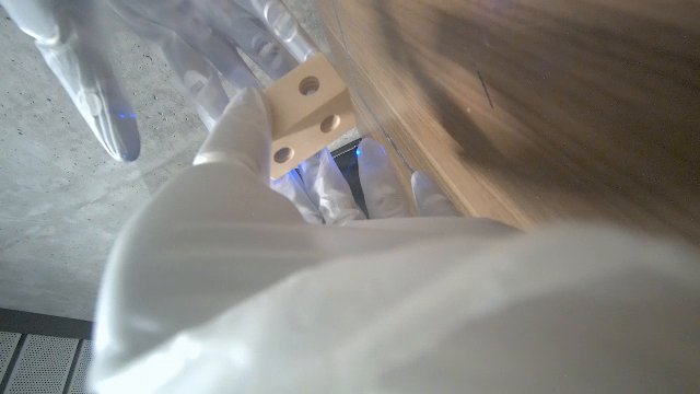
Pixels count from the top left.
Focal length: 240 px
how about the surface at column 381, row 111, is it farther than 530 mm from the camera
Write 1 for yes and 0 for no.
0
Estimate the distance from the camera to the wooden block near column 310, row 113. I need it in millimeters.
116
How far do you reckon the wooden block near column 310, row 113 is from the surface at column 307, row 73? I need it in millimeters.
20
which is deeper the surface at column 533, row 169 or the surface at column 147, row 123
surface at column 147, row 123
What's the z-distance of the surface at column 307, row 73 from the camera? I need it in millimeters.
121
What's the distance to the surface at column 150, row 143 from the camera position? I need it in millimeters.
684
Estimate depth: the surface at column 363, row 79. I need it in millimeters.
422
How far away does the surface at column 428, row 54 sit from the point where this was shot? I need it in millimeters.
187
